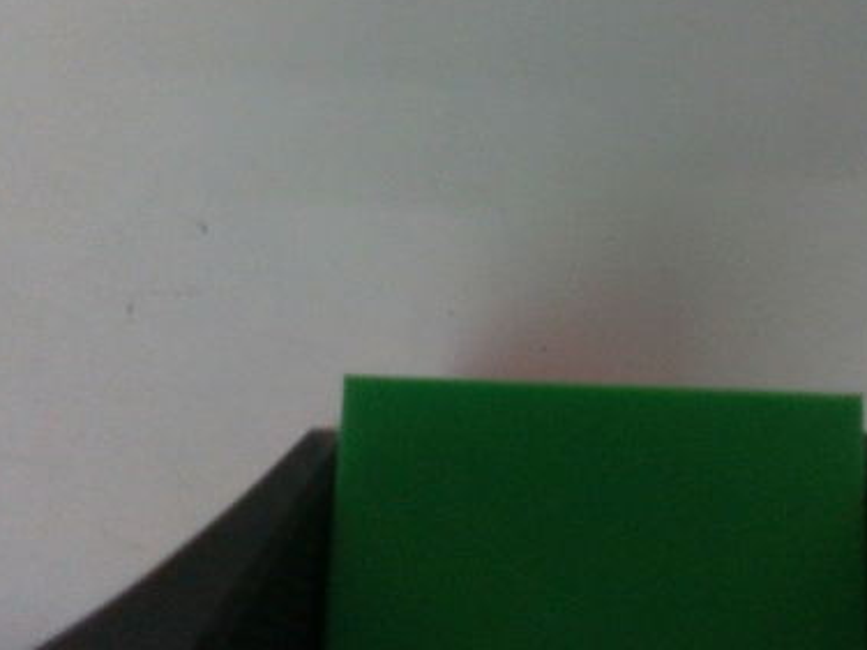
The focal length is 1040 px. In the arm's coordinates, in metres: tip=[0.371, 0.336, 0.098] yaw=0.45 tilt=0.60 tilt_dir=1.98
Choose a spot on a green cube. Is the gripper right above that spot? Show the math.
Green cube: pixel (596, 510)
Where the gripper would land: (586, 510)
Gap right in the picture ≈ -0.001 m
Gap up in the picture ≈ 0.000 m
Picture right, in the arm's axes = (cos(yaw), sin(yaw)) = (cos(0.45), sin(0.45)) = (0.900, 0.435)
Picture up, in the arm's axes = (-sin(yaw), cos(yaw)) = (-0.435, 0.900)
Move = gap right × picture right + gap up × picture up = -0.001 × (0.900, 0.435) + 0.000 × (-0.435, 0.900) = (-0.001, 0.000) m
Target = tip + move = (0.371, 0.336) + (-0.001, 0.000) = (0.370, 0.336) m
Distance to move = √((-0.001)² + 0.000²) = 0.001 m
Lined up (within 0.02 m)? 0.001 < 0.02, so yes
